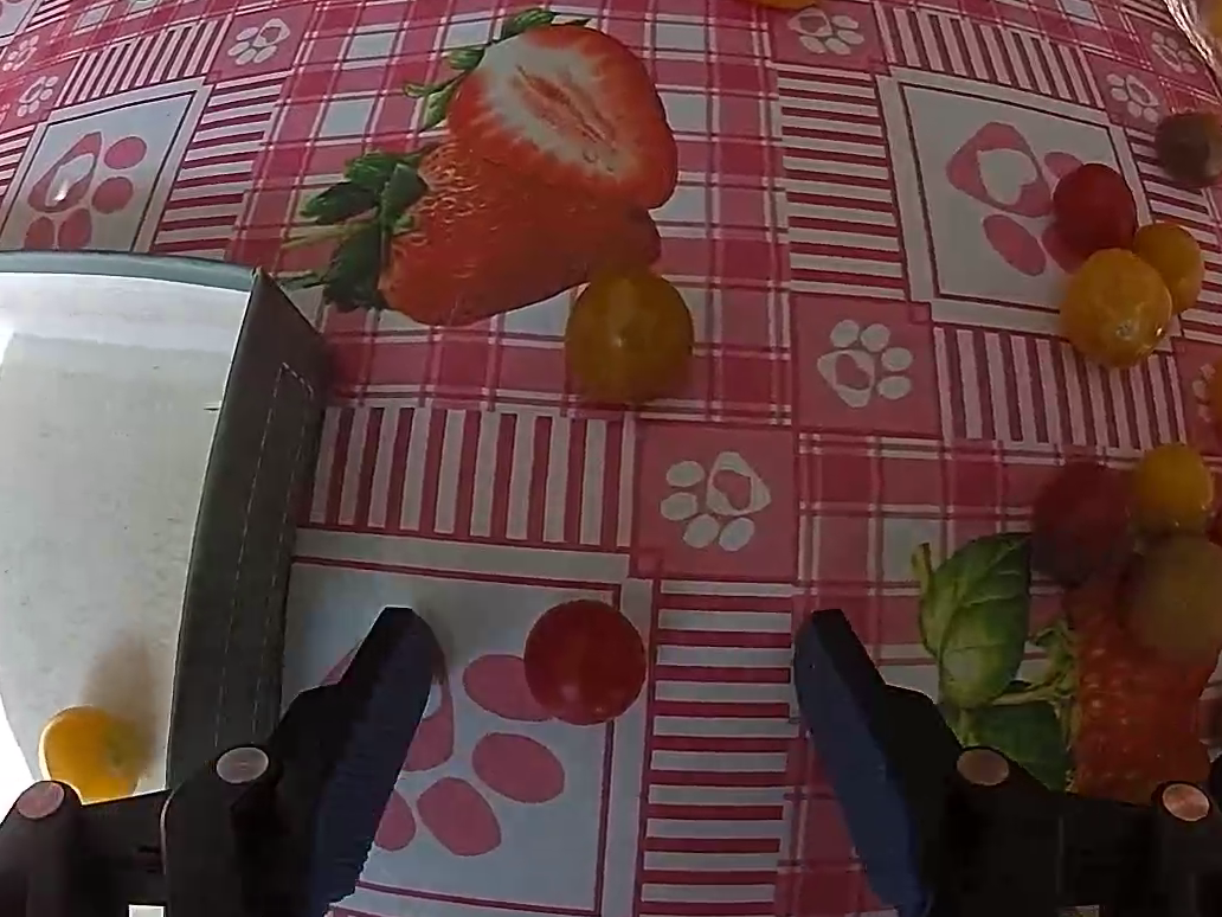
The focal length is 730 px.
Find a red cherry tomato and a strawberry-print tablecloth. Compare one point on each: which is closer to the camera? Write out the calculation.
Red cherry tomato: at (585, 661), depth: about 10.9 cm
Strawberry-print tablecloth: at (721, 383), depth: about 13.7 cm
Comparison: 10.9 < 13.7
Closer: red cherry tomato
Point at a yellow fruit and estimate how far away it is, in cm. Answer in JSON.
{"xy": [88, 752], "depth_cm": 10.2}
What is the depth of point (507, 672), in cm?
12.4
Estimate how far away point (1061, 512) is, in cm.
11.2
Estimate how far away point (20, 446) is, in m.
0.136
